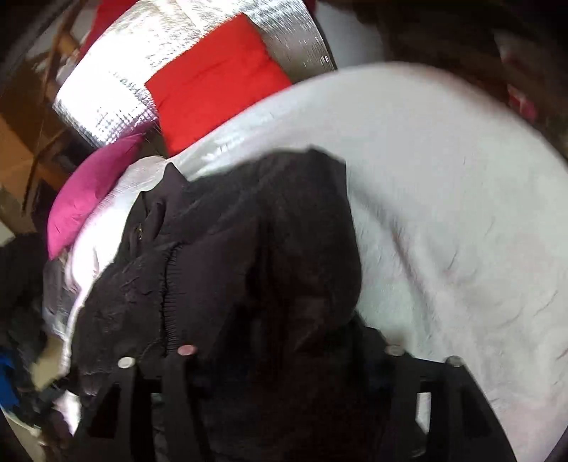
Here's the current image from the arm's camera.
Q: Which one is closer to the lens, the spot at 457,152 or the spot at 464,242, in this image?
Options: the spot at 457,152 | the spot at 464,242
A: the spot at 464,242
Q: The spot at 370,155 vs the spot at 398,331, which is nearer the lens?
Options: the spot at 370,155 | the spot at 398,331
A: the spot at 398,331
Q: Range to the spot at 293,194?
Options: 135mm | 284mm
A: 135mm
Q: Which is more close to camera, the spot at 328,199 or the spot at 201,159?
Options: the spot at 201,159 | the spot at 328,199
A: the spot at 328,199
Q: Distance, the spot at 293,194 to the spot at 464,242?
Options: 116mm | 75mm
A: 116mm
